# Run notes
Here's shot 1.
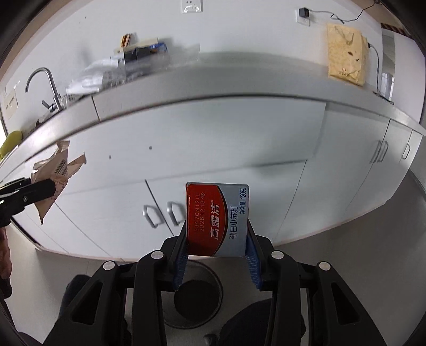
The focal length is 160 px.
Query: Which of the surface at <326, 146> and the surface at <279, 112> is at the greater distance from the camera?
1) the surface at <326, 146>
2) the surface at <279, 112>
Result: 1
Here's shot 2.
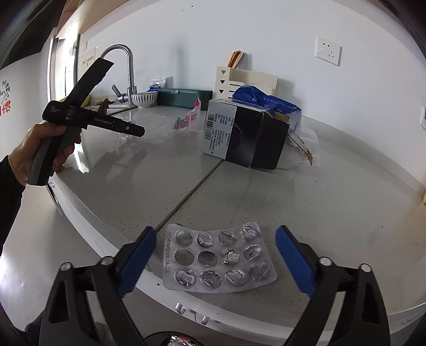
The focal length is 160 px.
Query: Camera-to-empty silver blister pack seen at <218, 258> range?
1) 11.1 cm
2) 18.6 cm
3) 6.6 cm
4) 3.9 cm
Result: 1
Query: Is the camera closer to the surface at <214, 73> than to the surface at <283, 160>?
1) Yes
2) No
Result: 2
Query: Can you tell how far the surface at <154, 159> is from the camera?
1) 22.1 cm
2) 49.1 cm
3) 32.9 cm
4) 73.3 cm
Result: 1
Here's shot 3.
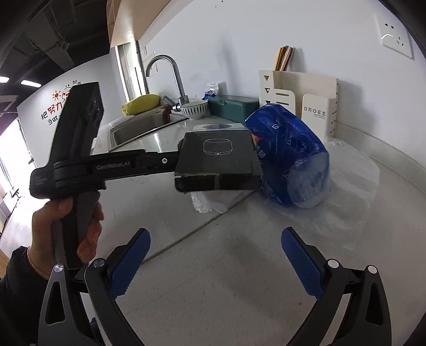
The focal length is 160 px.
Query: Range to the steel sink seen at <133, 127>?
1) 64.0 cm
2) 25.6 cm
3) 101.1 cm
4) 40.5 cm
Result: 3
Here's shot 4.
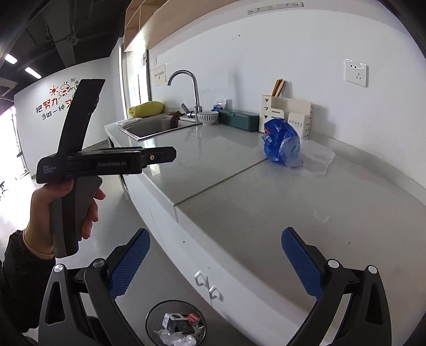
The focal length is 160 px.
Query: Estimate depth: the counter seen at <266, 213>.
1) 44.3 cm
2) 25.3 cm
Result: 2
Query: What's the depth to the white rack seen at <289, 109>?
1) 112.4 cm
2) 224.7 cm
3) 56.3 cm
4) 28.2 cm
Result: 3
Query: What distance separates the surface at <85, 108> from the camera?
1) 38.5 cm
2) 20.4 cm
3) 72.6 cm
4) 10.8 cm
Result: 4
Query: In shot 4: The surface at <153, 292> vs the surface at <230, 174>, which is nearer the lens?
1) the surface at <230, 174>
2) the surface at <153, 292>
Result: 1
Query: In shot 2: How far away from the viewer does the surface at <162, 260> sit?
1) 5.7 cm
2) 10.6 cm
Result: 2
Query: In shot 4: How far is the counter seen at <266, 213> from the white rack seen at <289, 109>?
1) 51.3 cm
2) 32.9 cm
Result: 1
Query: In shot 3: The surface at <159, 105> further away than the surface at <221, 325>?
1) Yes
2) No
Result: 1
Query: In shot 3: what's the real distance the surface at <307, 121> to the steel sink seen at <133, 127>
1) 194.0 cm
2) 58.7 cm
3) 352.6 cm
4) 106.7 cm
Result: 4
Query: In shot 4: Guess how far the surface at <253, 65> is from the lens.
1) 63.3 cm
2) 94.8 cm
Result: 1
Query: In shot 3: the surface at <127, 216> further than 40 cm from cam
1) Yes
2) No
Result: 2
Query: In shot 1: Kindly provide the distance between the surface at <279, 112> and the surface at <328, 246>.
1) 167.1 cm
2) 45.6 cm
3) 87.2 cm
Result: 3
